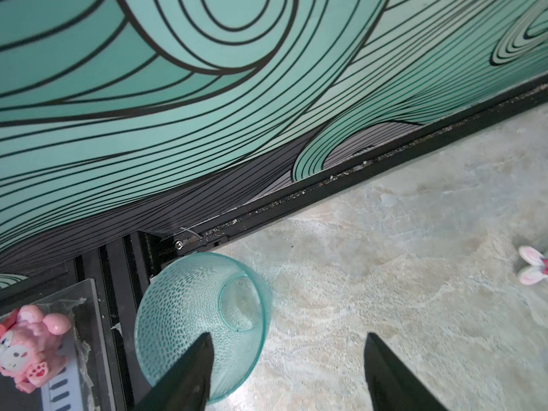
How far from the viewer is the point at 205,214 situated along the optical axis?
0.312m

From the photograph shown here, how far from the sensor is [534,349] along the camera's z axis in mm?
204

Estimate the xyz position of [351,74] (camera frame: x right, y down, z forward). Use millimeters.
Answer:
(63, -99, 186)

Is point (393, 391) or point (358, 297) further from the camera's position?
point (358, 297)

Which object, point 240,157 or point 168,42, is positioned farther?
point 240,157

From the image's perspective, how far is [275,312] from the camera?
0.242 m

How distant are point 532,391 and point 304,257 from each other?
9.52 inches

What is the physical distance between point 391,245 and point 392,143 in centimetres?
15.3

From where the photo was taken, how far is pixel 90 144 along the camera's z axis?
0.155 m

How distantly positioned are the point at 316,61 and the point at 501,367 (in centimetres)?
30.8

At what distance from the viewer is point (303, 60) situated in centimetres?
15.7

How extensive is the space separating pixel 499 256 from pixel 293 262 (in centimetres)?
22.0

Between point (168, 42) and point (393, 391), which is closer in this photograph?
point (393, 391)

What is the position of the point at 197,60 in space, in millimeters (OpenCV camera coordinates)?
(-42, -75, 133)

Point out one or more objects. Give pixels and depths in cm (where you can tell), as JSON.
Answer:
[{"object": "teal glass", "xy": [200, 327]}, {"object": "pink toy", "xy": [24, 341], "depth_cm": 21.8}]

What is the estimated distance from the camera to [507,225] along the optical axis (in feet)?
0.771

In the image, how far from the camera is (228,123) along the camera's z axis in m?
0.184

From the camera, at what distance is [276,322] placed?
0.239 m
